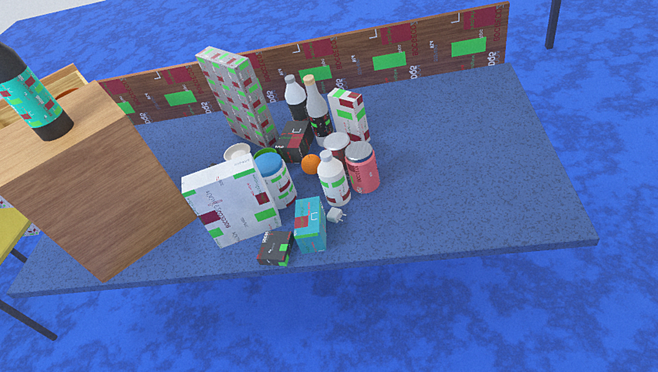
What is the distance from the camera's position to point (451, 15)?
4.514ft

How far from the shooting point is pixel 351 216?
42.50 inches

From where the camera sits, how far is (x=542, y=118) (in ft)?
7.196

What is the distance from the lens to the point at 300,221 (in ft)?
3.298

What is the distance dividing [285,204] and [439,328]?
831 millimetres

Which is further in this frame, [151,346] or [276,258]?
[151,346]

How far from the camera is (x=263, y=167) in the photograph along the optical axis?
3.509 ft

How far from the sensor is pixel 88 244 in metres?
1.027

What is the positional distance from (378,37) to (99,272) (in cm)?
112.2

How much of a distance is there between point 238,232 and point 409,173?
0.482 metres

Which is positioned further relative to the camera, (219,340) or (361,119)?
(219,340)

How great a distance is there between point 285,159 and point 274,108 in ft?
1.036

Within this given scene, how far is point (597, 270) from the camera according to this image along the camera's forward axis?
5.175 ft

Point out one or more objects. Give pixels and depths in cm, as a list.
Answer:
- jar (276, 179): 107.0 cm
- box (310, 225): 99.0 cm
- bowl (237, 151): 136.9 cm

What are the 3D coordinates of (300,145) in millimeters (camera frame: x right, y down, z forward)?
(-84, -121, 1235)

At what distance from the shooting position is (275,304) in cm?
178.0

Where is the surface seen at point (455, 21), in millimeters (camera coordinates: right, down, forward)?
(423, -550, 1390)

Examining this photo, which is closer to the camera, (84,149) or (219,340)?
(84,149)
